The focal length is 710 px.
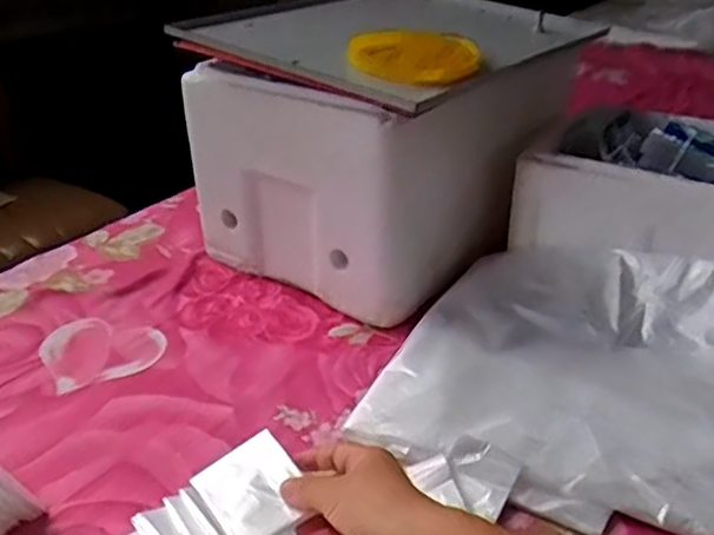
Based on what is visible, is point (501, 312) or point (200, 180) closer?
point (501, 312)

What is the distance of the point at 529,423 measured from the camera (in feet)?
1.922

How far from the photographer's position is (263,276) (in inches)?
32.27

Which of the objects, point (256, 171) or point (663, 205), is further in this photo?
point (256, 171)

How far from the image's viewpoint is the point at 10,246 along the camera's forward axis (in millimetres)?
1278

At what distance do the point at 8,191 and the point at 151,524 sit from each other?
3.960ft

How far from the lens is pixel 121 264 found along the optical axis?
2.782 ft

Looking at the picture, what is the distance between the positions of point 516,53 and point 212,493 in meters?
0.655

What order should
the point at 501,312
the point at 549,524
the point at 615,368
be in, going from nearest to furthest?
the point at 549,524
the point at 615,368
the point at 501,312

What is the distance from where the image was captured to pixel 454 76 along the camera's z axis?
0.666 m

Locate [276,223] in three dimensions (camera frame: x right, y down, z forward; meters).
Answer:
(-0.087, -0.048, 0.765)

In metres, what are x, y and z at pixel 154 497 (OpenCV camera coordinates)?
(-0.154, 0.176, 0.541)

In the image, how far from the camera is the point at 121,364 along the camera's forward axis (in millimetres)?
683

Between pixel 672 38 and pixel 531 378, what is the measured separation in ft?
4.784

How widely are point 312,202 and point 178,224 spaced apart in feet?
0.948

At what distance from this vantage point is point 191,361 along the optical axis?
69.2cm

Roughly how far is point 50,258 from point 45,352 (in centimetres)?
19.6

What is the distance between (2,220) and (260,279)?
2.639 feet

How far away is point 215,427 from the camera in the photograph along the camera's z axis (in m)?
0.612

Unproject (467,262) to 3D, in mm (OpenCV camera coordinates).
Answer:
(119, -6, 767)

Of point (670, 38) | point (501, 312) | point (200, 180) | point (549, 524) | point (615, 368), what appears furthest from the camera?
point (670, 38)

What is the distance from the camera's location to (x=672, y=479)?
0.537 meters

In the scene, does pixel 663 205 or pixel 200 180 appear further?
pixel 200 180
